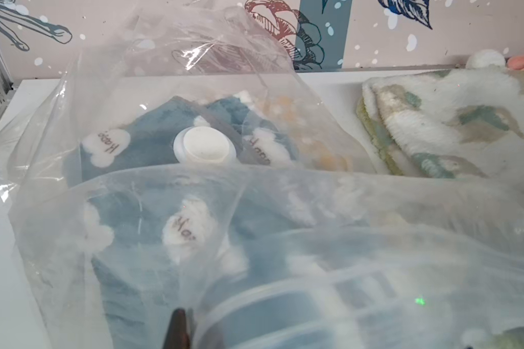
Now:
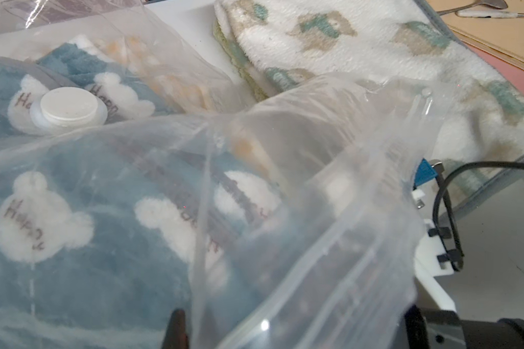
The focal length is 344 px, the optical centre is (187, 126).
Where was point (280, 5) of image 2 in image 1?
[435, 97]
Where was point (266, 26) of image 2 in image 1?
[419, 112]
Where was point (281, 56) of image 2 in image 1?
[434, 143]
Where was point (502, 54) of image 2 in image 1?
out of view
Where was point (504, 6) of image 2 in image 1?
out of view
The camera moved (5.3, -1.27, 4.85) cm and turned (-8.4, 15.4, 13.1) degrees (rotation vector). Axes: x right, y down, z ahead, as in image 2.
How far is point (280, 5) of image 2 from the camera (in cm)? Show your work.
In image 1: (435, 97)
Lens distortion: small, but non-square pixels can throw off triangulation
Estimated depth ≈ 44.0 cm
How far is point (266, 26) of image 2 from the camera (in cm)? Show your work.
In image 1: (419, 112)
Lens distortion: small, but non-square pixels can throw off triangulation
Estimated depth ≈ 42.4 cm
